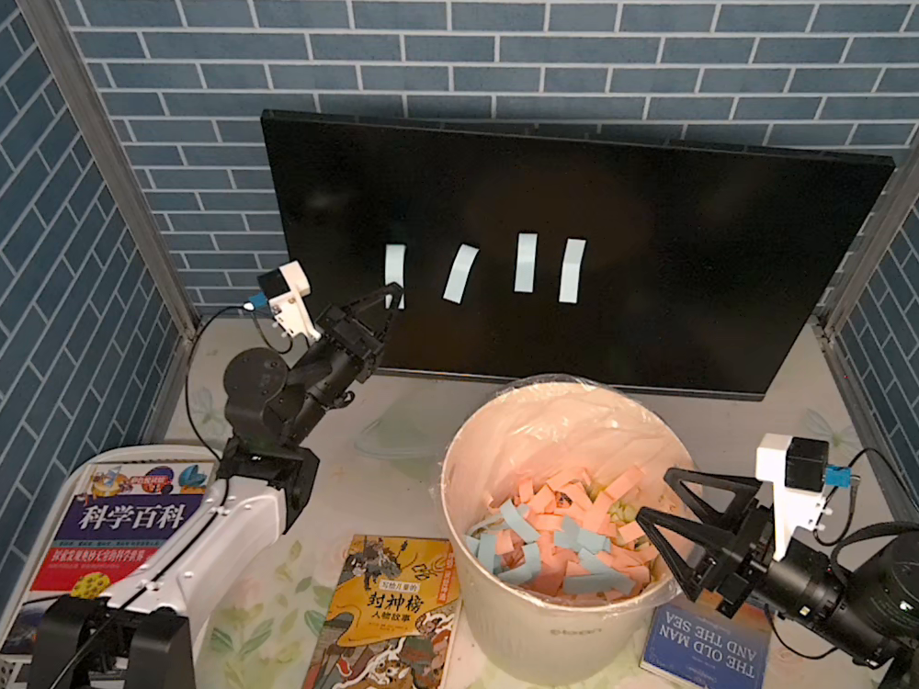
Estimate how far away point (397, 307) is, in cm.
73.2
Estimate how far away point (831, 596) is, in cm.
51.0
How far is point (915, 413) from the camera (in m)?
1.049
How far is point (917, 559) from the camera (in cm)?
45.4
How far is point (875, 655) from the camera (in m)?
0.499
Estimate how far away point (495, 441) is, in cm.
79.0
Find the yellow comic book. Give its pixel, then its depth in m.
(383, 651), 0.837 m
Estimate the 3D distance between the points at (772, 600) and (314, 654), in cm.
57.2
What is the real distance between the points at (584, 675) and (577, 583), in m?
0.132
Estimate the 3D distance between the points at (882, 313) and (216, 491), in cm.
107.3
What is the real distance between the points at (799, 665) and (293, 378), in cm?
71.6
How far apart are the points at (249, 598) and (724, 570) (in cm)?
64.9
